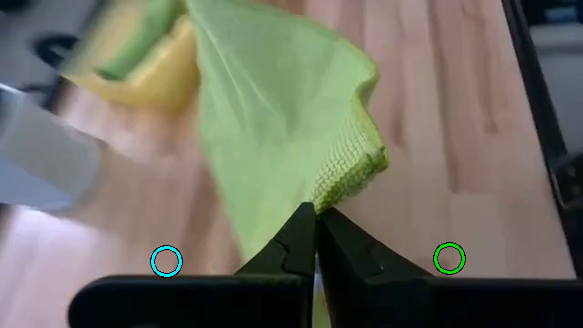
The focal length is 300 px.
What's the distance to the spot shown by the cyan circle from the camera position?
13.6 in
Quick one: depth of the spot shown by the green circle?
11.3 in
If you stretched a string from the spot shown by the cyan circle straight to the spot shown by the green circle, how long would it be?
12.2 in
